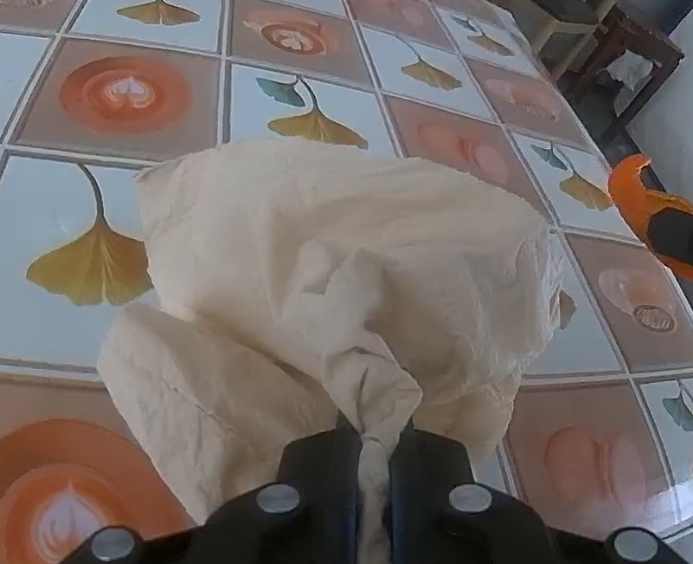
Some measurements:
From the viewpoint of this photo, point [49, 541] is 11.3 cm away.
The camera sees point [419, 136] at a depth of 29.5 cm.
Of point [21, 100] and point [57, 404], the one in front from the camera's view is point [57, 404].
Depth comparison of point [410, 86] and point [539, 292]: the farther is point [410, 86].
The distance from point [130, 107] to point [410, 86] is 18.5 cm.
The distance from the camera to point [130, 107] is 22.3 cm.
